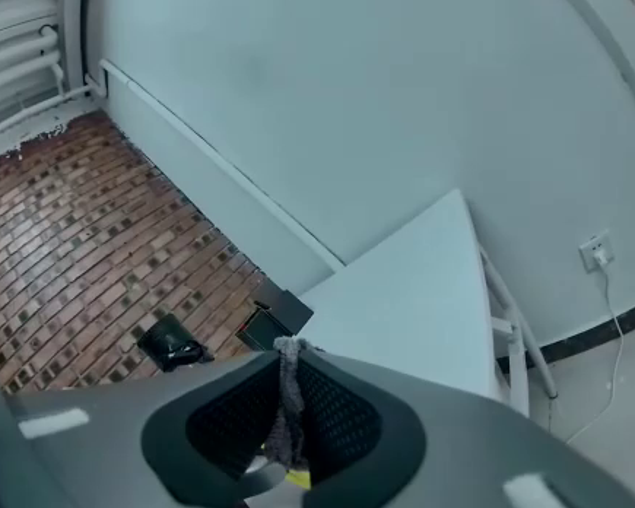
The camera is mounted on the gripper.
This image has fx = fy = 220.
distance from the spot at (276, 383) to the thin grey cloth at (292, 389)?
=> About 0.9 cm.
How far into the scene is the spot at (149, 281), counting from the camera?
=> Maybe 71.4 cm.
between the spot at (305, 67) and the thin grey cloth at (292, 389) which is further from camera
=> The spot at (305, 67), by depth.
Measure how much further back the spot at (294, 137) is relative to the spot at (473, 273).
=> The spot at (294, 137) sits 29.9 cm further back.
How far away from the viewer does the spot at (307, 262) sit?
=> Estimated at 80.3 cm.
